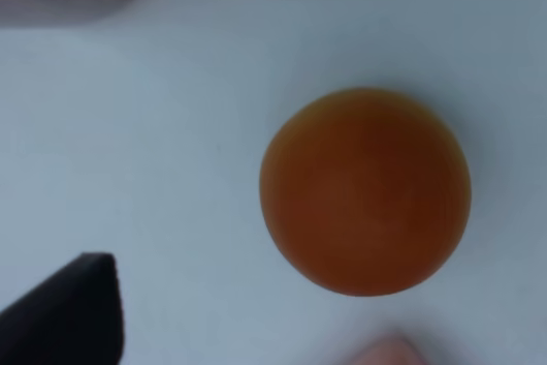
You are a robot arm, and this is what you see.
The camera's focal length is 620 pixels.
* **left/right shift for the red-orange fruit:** Right by 7 millimetres.
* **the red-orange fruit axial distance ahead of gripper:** 72 millimetres.
